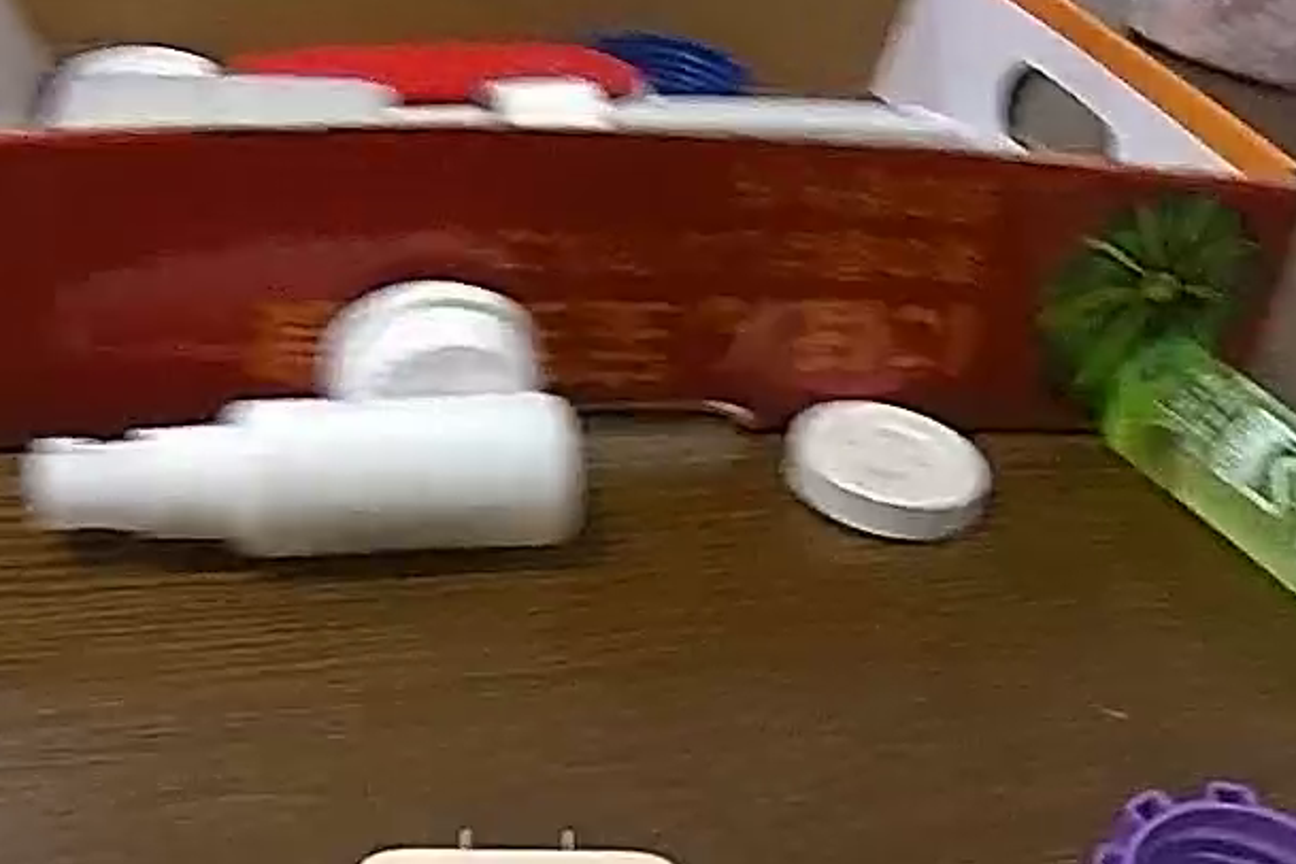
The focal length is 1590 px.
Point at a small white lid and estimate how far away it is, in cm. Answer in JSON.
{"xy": [886, 469], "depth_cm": 32.1}
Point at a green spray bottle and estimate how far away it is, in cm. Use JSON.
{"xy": [1280, 496], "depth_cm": 30.3}
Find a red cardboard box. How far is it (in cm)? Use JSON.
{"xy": [535, 284], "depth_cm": 31.0}
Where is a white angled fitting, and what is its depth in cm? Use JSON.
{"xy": [322, 475], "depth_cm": 27.7}
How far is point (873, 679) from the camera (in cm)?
28.1
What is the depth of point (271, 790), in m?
0.244
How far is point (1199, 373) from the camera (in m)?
0.332
